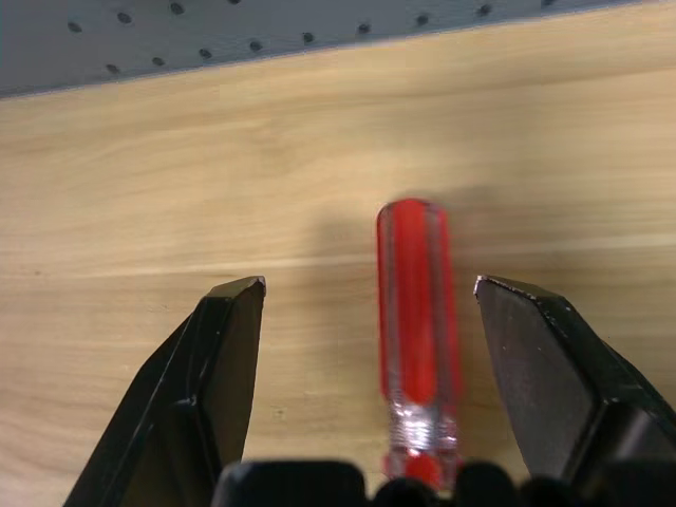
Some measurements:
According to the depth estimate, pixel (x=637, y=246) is 13.8cm from the camera.
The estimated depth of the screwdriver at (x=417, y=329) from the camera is 12.5cm.
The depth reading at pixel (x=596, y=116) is 15.6cm.
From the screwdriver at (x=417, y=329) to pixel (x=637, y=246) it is 8.1cm.
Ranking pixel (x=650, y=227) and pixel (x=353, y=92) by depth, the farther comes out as pixel (x=353, y=92).
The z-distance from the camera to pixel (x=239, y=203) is 18.4cm.
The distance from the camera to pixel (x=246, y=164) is 19.0cm.
